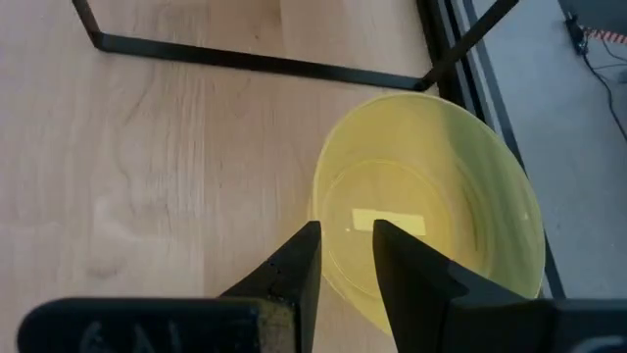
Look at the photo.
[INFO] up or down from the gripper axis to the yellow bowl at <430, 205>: Down
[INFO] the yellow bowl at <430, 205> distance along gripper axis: 3 inches
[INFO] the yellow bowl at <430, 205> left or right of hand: Right
